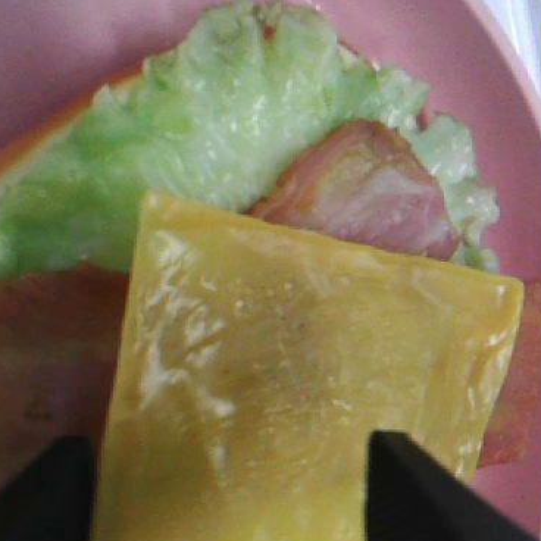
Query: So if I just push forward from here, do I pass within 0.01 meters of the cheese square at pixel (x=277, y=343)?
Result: no
